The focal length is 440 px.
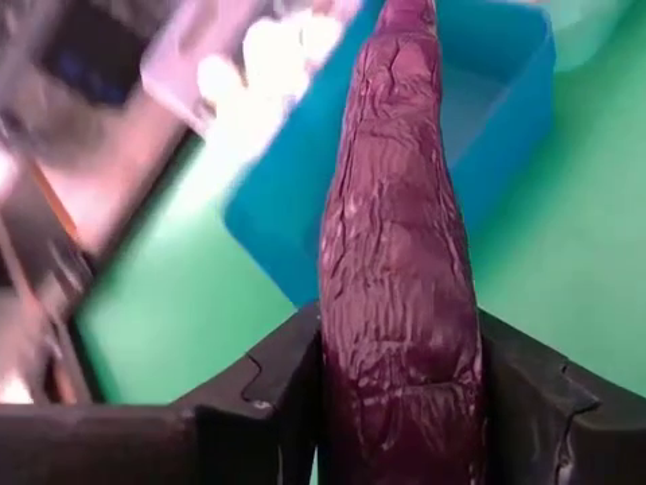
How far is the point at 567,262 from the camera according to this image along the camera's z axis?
0.716 feet

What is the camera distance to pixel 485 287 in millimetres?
238

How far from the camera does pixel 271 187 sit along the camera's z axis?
0.991ft

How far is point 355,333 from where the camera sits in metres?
0.072

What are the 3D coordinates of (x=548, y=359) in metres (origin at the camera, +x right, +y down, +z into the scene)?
(0.039, 0.020, 0.073)

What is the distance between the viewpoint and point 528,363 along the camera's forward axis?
0.234 feet

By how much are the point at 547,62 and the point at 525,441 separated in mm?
206

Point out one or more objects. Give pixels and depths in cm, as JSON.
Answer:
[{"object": "dark purple eggplant", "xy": [396, 256], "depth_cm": 7.5}]

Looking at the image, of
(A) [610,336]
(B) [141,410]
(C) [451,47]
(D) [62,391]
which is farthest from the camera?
(D) [62,391]

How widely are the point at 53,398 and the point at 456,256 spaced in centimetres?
48.3

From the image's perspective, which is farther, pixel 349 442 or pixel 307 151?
pixel 307 151

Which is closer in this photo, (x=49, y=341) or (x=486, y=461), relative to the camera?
(x=486, y=461)

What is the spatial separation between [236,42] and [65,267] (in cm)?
31.1

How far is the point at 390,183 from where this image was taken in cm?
8.4

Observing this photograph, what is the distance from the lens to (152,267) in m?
0.422

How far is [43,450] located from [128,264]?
447mm

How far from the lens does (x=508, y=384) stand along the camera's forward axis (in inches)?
2.63

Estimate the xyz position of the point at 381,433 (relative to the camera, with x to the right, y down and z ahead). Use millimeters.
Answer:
(9, 29, 66)
